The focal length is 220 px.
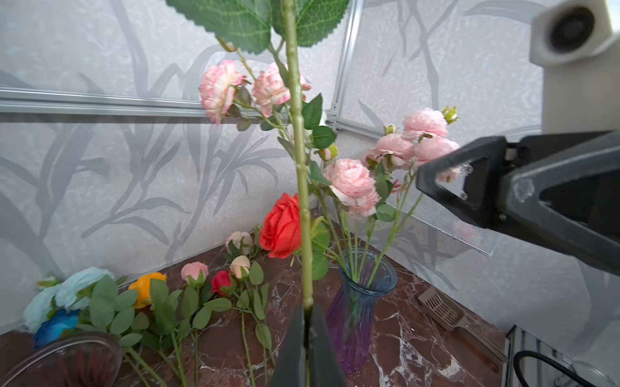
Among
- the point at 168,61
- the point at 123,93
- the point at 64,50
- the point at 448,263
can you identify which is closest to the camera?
the point at 64,50

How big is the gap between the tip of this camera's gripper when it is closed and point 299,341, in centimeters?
2.4

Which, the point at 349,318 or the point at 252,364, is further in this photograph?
the point at 252,364

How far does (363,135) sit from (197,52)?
562 mm

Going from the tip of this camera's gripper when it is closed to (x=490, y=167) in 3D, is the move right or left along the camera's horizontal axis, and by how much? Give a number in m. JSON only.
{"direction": "right", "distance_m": 0.136}

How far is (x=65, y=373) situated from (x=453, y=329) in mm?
715

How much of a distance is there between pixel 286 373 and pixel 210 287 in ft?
1.765

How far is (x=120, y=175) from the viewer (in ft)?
1.531

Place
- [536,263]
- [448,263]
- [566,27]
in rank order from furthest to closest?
[448,263] → [536,263] → [566,27]

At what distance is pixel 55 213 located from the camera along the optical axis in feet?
1.361

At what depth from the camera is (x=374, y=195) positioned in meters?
0.358

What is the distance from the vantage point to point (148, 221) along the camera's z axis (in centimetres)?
53.9

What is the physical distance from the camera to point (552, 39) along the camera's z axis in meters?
0.132

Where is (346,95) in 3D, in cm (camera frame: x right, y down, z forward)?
(14.1, -34.6, 82.5)

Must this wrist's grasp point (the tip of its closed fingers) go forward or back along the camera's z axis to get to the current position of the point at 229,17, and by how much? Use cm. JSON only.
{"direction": "back", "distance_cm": 1.8}

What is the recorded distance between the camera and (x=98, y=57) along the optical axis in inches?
14.98

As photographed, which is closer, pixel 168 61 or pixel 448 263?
pixel 168 61

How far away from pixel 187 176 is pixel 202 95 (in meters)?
0.356

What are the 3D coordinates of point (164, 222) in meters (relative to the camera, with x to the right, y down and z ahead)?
(-0.378, 0.073, 0.567)

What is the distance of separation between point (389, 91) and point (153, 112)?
2.172ft

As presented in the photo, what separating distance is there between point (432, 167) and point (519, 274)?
2.190ft

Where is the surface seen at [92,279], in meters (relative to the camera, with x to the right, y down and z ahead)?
(-0.405, 0.152, 0.406)

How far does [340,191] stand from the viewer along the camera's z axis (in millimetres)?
282

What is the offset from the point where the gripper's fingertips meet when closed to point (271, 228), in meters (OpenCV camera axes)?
(-0.047, -0.009, 0.180)

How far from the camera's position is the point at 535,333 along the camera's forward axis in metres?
0.571

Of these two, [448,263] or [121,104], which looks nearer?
[121,104]

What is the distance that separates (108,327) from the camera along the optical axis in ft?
1.202
